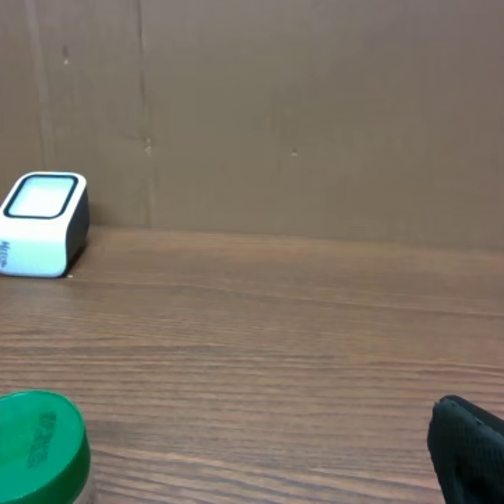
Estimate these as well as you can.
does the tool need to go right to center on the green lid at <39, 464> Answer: no
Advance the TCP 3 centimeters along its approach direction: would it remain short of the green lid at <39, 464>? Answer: yes
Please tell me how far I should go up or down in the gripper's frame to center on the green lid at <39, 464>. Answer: down: 7.8 centimeters
